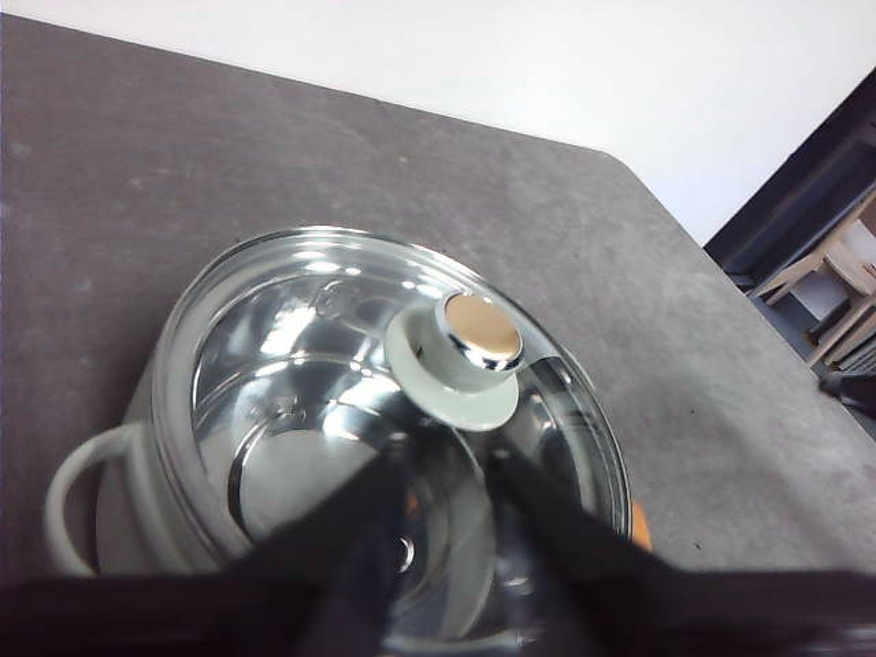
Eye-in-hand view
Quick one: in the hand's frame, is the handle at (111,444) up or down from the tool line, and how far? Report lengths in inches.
down 2.1 inches
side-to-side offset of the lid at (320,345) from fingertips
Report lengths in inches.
left 3.0 inches
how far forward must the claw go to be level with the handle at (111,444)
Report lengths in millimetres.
93 millimetres
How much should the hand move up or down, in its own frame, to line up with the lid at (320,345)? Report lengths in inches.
down 2.6 inches
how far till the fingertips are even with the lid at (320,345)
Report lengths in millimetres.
226 millimetres
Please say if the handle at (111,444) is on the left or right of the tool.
left
